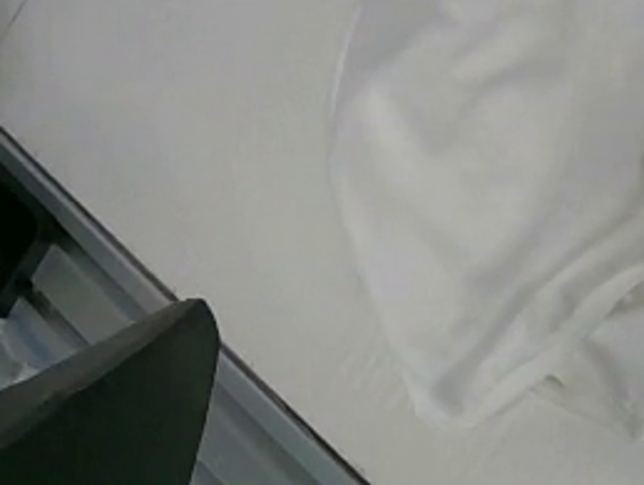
Depth reading at pixel x=264, y=473?
A. 0.093 meters B. 0.396 meters C. 0.192 meters
B
How far away from the viewer does pixel x=165, y=406 sit?
A. 0.645 meters B. 0.137 meters C. 0.297 meters D. 1.400 meters
B
In this picture, how far from the camera is pixel x=307, y=371?
A. 0.246 meters B. 0.995 meters C. 0.624 meters D. 0.392 meters
D
